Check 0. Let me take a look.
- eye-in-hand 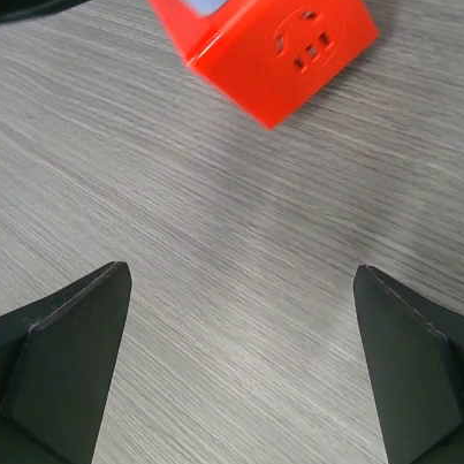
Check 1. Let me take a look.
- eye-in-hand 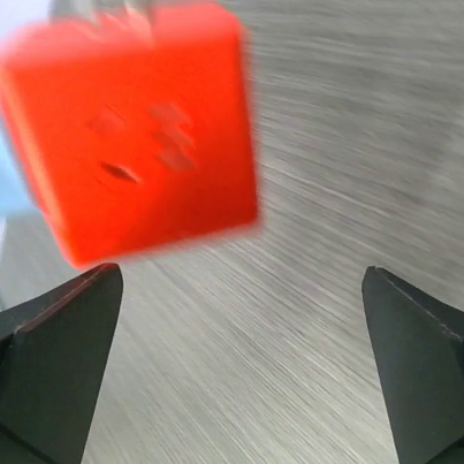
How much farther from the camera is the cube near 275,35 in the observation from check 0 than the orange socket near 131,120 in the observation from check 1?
4 cm.

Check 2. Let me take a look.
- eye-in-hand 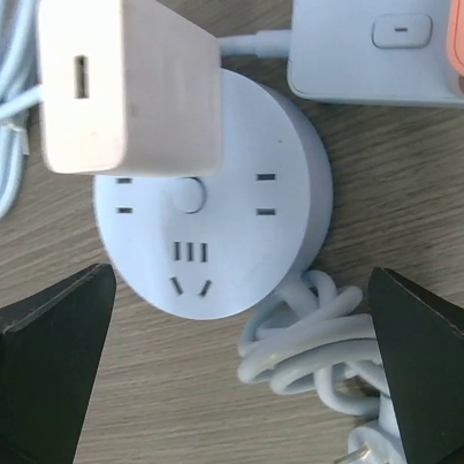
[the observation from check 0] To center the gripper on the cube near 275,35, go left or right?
Right.

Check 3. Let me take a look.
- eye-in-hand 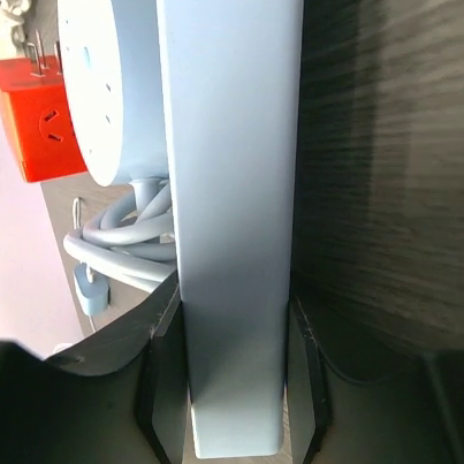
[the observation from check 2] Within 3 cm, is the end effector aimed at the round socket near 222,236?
Yes.

